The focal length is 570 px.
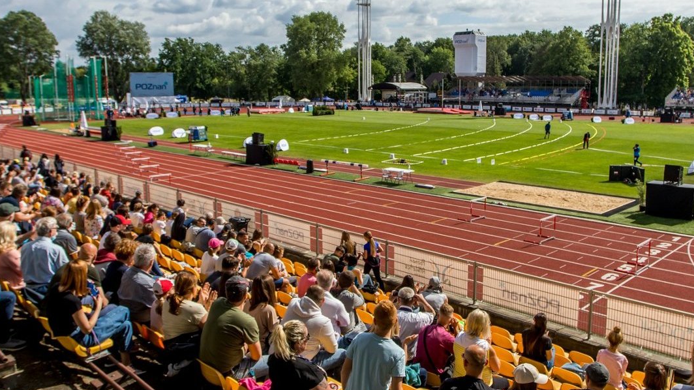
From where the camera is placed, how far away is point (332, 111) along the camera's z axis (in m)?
75.3

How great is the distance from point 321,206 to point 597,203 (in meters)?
10.8

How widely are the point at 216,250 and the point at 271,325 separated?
4489 millimetres

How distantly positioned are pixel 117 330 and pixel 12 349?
4.58 feet

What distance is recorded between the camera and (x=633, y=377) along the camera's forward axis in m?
7.53

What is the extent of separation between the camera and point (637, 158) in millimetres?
29047

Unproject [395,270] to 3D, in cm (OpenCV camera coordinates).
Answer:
(102, 155, 1209)

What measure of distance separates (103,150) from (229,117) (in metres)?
31.7

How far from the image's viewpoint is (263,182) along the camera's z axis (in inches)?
1090

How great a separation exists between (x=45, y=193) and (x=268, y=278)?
11530mm

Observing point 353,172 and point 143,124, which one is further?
point 143,124

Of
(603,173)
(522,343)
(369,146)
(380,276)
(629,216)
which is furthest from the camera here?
(369,146)

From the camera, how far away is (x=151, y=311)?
655 cm

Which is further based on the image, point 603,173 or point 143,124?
point 143,124

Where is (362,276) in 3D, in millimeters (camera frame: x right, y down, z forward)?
(278, 1449, 10470)

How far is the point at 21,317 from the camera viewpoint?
289 inches

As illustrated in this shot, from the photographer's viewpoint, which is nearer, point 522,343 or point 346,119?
point 522,343

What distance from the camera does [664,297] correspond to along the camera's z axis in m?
13.3

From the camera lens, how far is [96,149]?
40228mm

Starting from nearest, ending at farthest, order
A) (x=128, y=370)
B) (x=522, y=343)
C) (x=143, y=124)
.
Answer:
(x=128, y=370), (x=522, y=343), (x=143, y=124)

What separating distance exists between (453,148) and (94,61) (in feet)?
136

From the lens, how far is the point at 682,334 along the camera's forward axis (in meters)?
8.37

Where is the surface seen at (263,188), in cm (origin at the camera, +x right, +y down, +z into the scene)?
(-383, -34, 2622)
